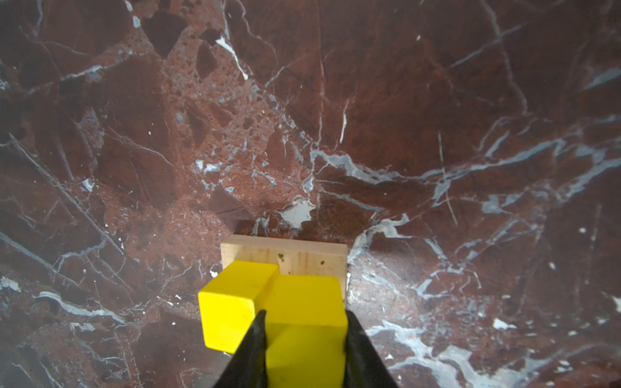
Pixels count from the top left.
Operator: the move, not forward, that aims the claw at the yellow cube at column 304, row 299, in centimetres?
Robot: You'd go 0.2 centimetres right and 1.1 centimetres up.
